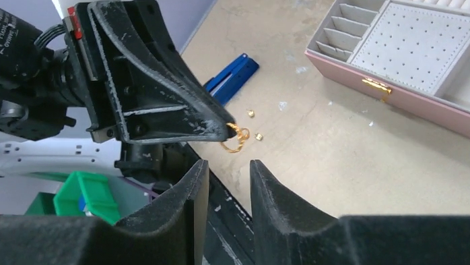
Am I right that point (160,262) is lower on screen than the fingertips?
Yes.
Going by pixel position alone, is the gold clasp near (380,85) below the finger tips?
No.
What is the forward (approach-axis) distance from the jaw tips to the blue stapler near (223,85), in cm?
Roughly 34.7 centimeters ahead of the tips.
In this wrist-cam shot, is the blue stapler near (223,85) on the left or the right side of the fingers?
Going by the photo, left.
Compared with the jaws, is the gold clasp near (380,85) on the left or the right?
Right, judging by the image.
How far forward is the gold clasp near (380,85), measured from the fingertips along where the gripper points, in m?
Approx. 0.182 meters.
